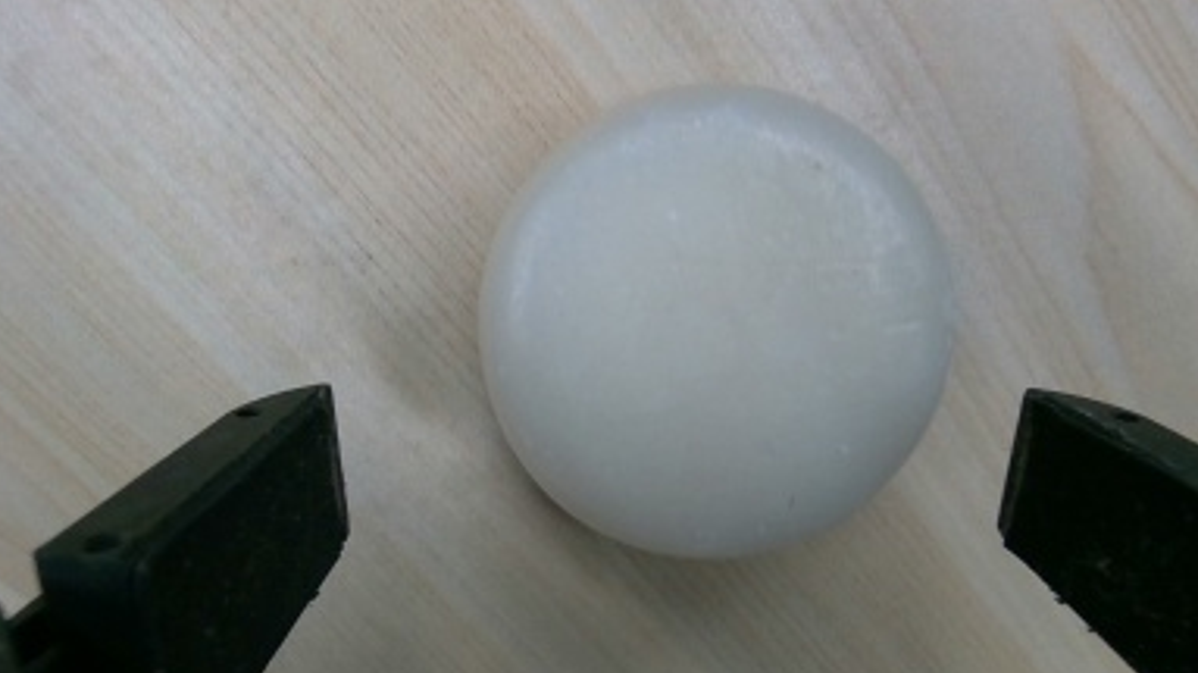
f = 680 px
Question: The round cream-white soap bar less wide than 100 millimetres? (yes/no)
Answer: Yes.

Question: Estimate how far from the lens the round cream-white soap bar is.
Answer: Depth: 90 millimetres.

